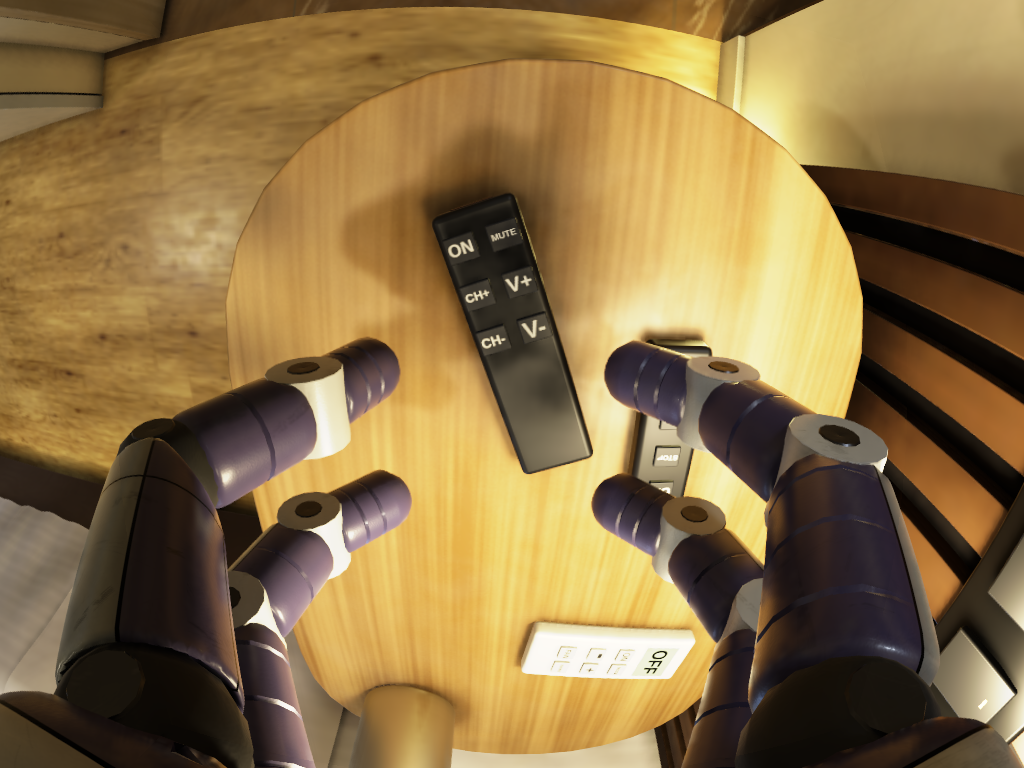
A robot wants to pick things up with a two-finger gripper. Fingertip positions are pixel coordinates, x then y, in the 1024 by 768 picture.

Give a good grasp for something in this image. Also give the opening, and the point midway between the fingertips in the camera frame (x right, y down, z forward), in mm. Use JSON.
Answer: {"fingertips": [[461, 358], [579, 323]], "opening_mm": 64, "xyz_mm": [4, -22, 260]}

